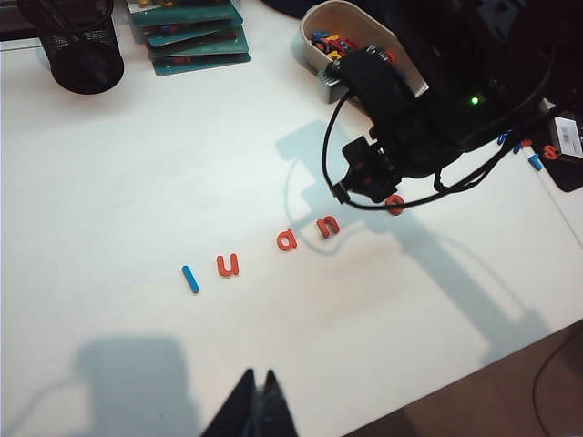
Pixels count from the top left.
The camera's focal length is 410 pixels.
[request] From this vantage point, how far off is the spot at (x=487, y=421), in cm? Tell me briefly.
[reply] The spot at (x=487, y=421) is at a depth of 116.1 cm.
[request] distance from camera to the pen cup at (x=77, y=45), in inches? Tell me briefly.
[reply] Measured from the camera, the pen cup at (x=77, y=45) is 18.0 in away.
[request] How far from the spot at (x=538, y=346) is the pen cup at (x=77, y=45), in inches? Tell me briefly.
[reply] Straight-line distance, the pen cup at (x=77, y=45) to the spot at (x=538, y=346): 55.9 in.
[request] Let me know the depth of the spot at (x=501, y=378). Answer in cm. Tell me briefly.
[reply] The range from the camera to the spot at (x=501, y=378) is 122.0 cm.
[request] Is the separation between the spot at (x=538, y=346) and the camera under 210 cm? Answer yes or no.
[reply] yes
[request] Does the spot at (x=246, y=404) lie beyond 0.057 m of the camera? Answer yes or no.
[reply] yes
